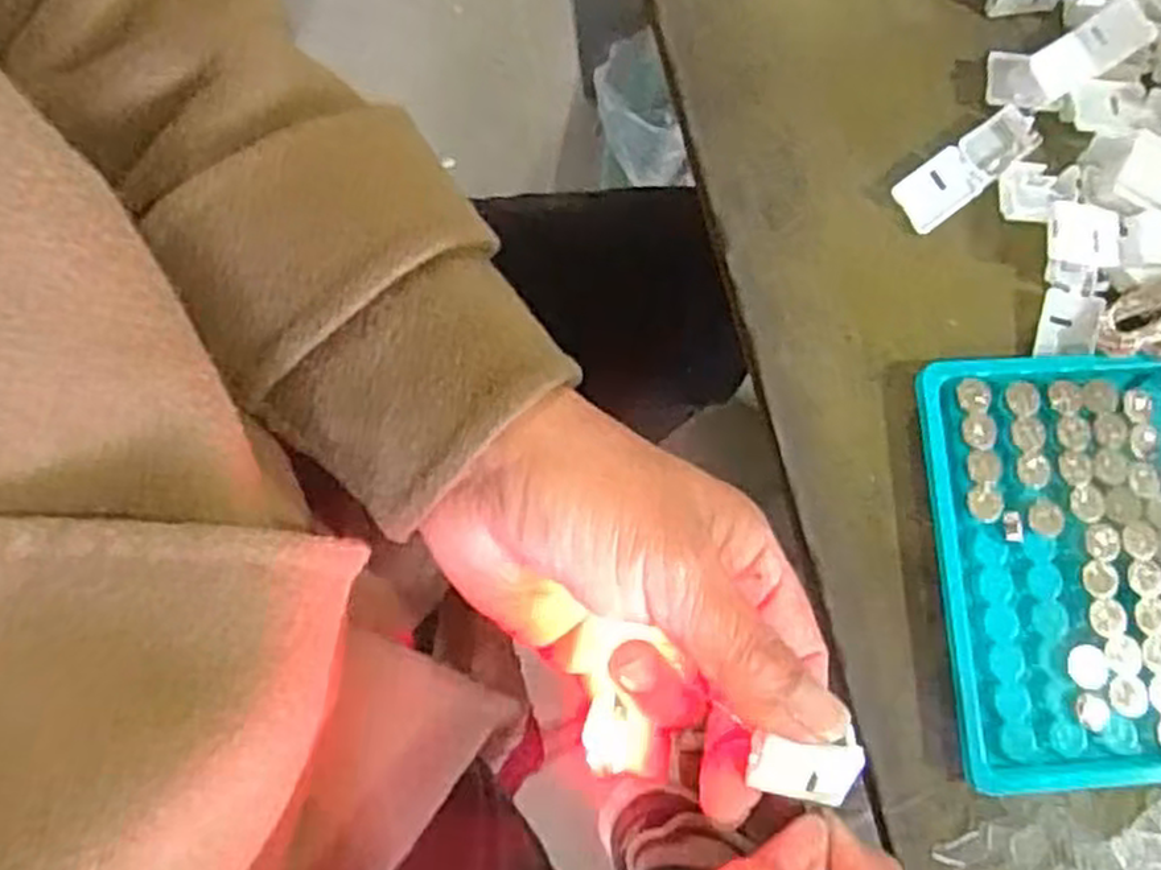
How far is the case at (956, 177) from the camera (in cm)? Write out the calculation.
Endpoints: (903, 214), (1034, 118)
Physical span: about 5.6 cm
Apparent span = sqrt((1034 - 903)^2 + (214 - 118)^2) = 162 px
Focal length: about 960 px
Depth = focal length * physical span / apparent span = 960 * 5.6 / 162 = 33.2 cm
